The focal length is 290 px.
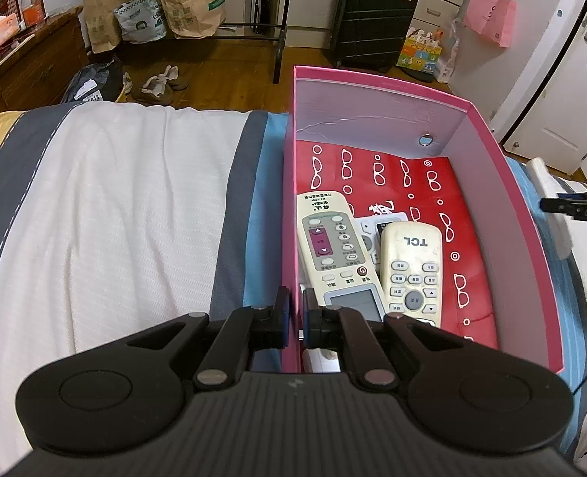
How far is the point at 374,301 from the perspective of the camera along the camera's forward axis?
198 mm

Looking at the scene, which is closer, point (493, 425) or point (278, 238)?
point (493, 425)

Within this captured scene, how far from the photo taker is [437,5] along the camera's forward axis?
1.045 meters

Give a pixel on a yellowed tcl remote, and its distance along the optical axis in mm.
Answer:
(414,273), 224 mm

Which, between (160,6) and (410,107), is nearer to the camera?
(410,107)

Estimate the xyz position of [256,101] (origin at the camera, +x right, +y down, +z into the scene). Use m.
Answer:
(-0.144, -0.534, 1.028)

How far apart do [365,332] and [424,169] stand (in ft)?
0.924

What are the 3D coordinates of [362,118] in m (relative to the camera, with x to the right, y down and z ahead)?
(0.073, -0.127, 0.280)

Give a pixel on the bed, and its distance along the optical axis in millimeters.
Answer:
[111,221], 251 millimeters

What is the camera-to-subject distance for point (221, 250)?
10.08 inches

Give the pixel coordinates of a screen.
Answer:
[358, 303]

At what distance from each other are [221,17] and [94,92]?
77.1cm

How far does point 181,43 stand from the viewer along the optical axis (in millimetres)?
1221

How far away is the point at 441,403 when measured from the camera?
1.88 inches

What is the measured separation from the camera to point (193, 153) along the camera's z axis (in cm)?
30.9

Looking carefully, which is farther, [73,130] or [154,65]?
[154,65]

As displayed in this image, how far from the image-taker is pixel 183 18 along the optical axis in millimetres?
854

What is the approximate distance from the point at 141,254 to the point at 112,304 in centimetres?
5.5

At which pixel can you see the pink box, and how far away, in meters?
(518, 236), 0.197 meters

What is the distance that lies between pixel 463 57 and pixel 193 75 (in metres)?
1.456

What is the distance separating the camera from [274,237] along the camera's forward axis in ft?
0.885
